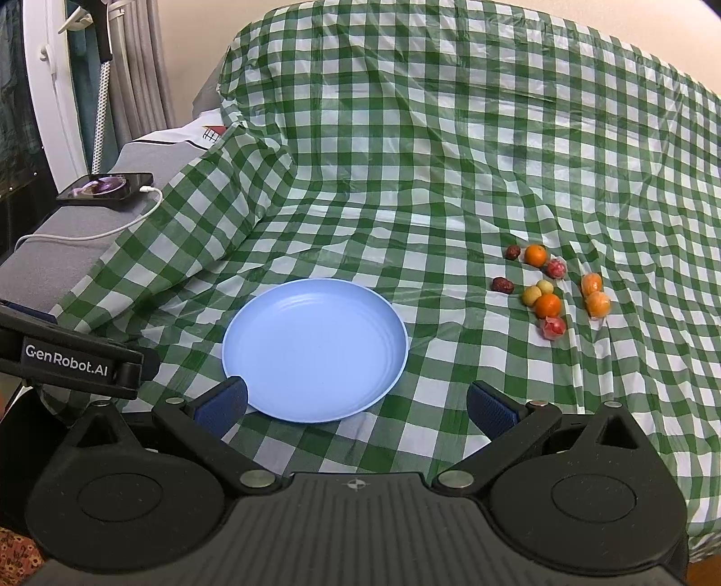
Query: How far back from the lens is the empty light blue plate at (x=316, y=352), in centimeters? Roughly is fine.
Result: 37
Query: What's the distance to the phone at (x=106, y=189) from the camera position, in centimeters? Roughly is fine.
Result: 34
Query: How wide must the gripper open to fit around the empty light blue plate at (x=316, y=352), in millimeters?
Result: 198
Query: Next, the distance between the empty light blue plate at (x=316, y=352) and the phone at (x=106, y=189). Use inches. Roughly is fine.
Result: 14
